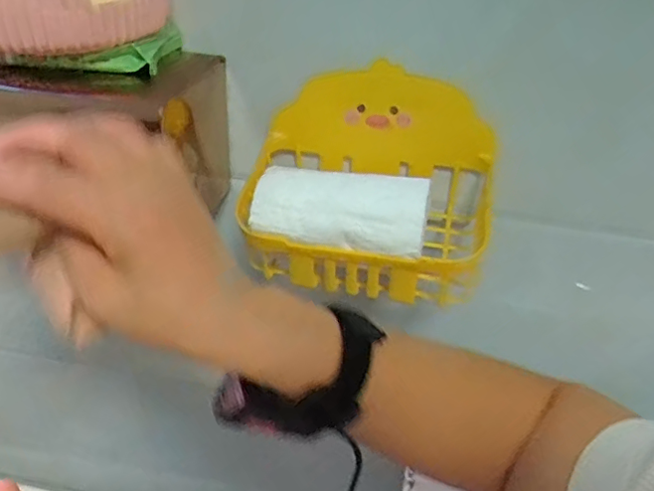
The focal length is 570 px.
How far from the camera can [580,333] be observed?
0.574m

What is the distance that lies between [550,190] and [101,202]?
1.228 ft

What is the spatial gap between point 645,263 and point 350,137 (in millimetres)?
257

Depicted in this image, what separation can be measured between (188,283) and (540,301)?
42.4 centimetres

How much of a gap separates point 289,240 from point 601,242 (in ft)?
0.853

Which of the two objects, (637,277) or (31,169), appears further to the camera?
(637,277)

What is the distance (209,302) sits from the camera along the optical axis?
27.1 cm

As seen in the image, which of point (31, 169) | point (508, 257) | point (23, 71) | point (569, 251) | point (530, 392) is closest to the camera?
point (31, 169)

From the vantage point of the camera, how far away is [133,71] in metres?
0.394

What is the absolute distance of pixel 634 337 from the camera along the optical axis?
53.4 centimetres

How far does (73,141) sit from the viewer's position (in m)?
0.261

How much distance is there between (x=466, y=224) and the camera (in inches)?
19.27

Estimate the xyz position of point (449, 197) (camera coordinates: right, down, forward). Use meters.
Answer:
(0.103, -0.040, 0.479)

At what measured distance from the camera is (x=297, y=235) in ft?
1.332

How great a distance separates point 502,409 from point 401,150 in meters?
0.216

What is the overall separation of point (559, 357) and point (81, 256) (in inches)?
20.36

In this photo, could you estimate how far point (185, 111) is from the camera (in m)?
0.475

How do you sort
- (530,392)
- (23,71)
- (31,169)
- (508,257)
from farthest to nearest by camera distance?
(508,257) → (23,71) → (530,392) → (31,169)

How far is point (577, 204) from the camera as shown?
0.461m

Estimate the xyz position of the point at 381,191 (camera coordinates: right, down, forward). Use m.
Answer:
(0.038, -0.038, 0.403)

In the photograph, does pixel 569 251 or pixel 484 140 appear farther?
pixel 569 251

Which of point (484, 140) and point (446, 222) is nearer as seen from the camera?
point (484, 140)

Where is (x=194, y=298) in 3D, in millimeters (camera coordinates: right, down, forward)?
(-62, 25, 267)
